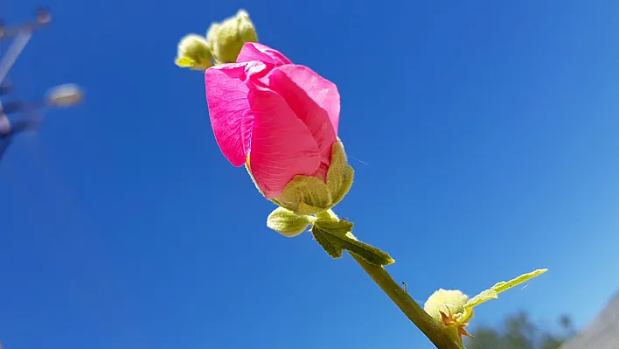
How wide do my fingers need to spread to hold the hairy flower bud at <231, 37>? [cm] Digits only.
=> 1.1
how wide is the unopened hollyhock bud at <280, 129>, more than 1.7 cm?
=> Yes
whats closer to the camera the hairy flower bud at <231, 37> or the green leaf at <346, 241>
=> green leaf
